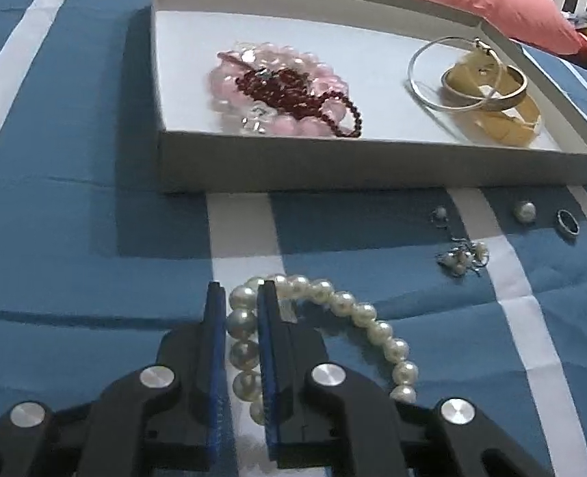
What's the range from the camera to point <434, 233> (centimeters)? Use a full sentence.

Point <434, 233> has a depth from the camera of 19.9 cm.

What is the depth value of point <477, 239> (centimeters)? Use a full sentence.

The z-distance from the camera to point <477, 239> is 20.6 cm.

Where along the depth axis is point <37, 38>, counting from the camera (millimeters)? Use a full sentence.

The distance from the camera to point <37, 38> is 217 mm.

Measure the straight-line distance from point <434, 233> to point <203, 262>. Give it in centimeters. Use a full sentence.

The actual distance between point <434, 233> and point <203, 262> is close to 11.2 cm.

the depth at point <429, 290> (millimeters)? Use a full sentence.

Looking through the camera, point <429, 290> is about 178 mm away.

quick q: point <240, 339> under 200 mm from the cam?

yep

